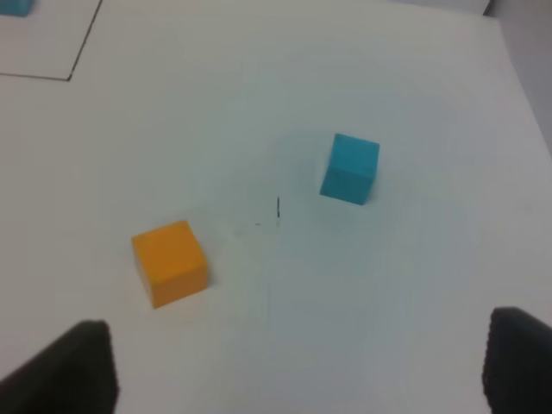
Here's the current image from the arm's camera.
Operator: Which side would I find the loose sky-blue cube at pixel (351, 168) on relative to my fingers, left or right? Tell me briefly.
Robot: Right.
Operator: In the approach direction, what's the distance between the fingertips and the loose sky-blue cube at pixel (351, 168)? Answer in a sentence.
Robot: The loose sky-blue cube at pixel (351, 168) is 31.5 cm ahead.
